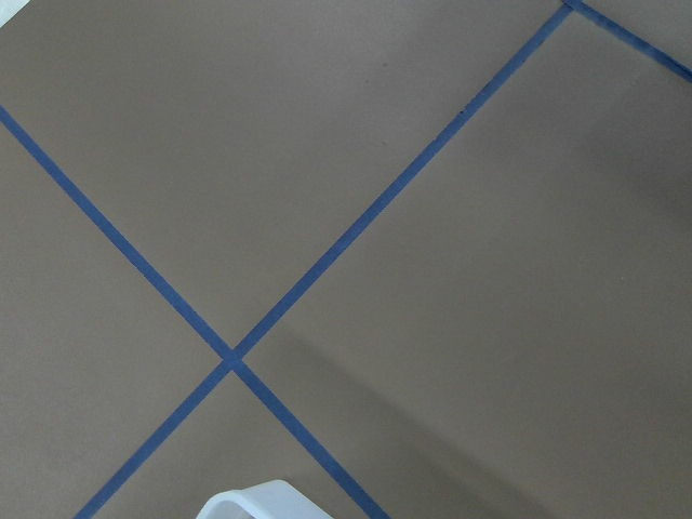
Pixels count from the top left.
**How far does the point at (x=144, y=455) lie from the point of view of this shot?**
369 millimetres

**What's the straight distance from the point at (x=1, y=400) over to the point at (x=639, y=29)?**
585 millimetres

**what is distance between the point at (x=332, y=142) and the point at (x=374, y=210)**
68 millimetres

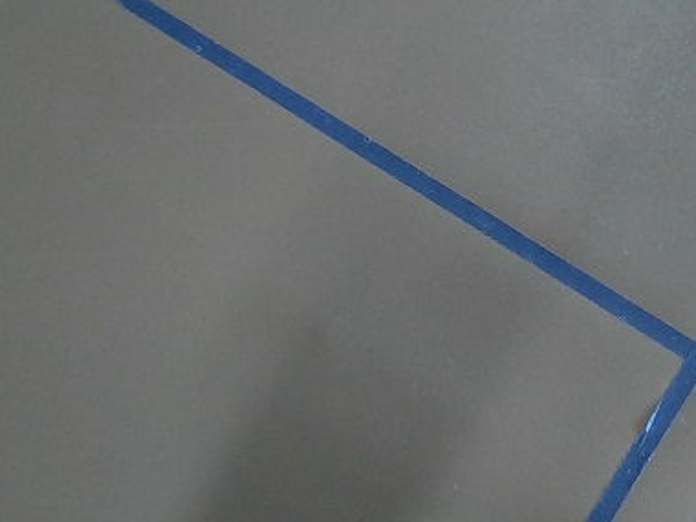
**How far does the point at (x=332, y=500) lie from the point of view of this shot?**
393 millimetres

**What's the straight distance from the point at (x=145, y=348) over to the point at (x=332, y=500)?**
115 millimetres

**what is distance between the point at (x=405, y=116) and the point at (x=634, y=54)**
118 millimetres

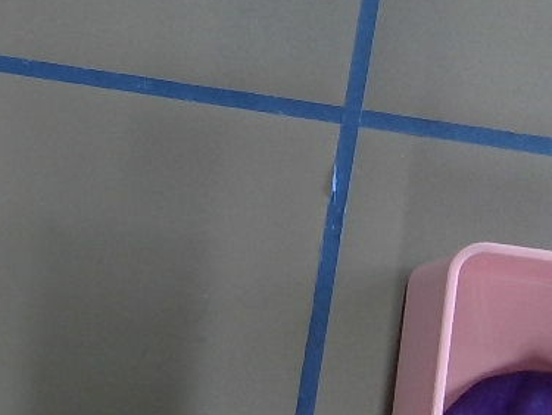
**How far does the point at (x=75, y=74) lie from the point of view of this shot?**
387 millimetres

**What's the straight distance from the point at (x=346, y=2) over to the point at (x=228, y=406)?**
239 millimetres

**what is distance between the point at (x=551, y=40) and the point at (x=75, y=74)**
272 millimetres

